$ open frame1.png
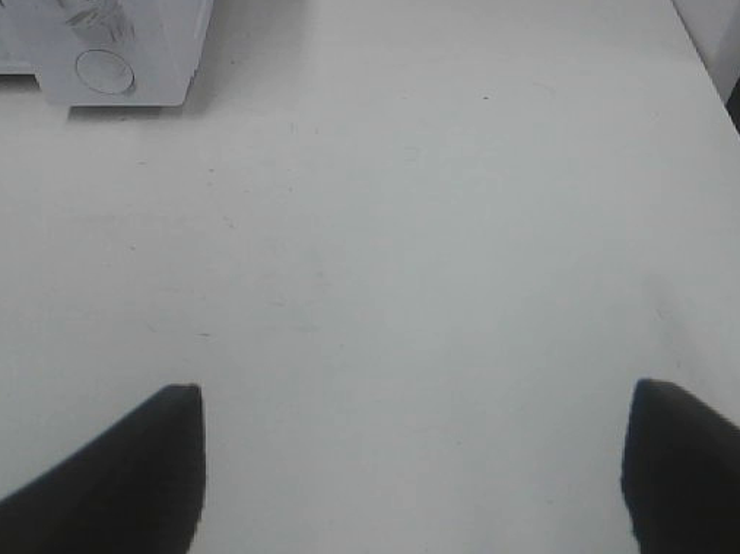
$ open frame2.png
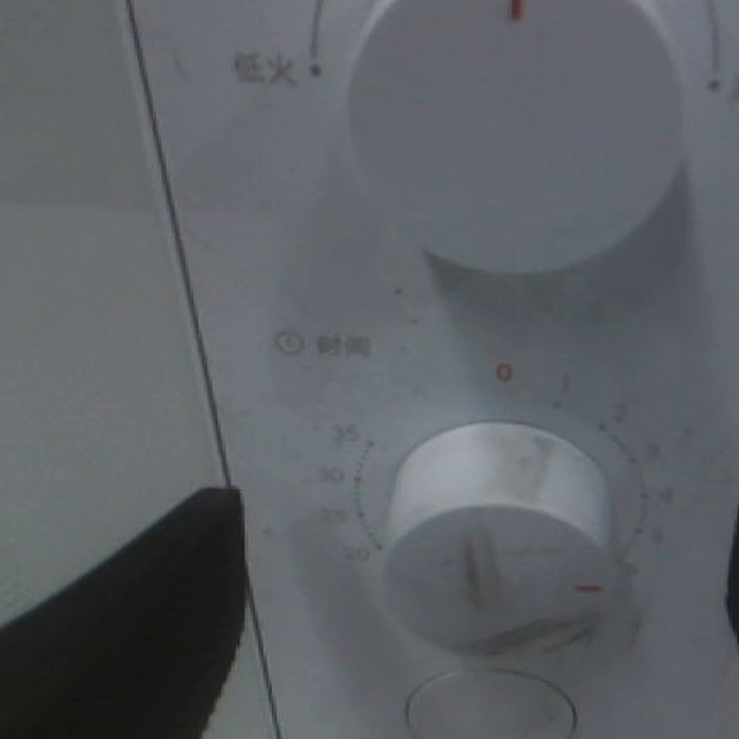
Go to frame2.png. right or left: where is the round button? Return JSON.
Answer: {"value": "right"}
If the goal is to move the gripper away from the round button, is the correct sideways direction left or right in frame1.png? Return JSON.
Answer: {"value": "right"}
